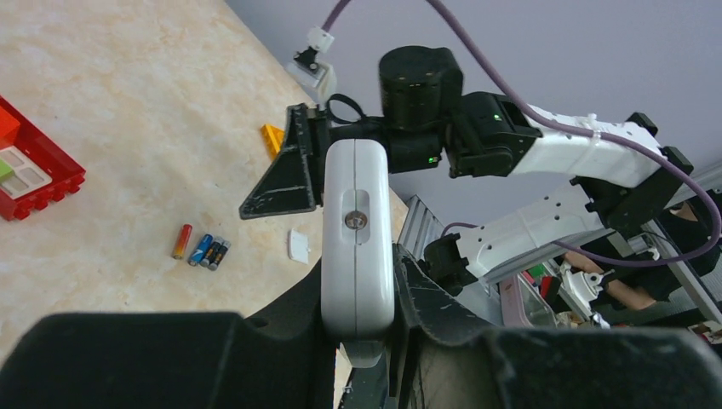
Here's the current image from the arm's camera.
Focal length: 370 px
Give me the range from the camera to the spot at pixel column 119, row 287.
34.9 centimeters.
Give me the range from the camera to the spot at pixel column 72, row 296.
31.9 centimeters.
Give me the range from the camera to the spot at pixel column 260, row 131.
62.1 centimeters.
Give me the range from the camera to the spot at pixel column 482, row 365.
4.3 centimeters.
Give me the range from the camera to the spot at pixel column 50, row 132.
37.5 centimeters.
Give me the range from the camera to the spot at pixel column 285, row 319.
7.9 centimeters.
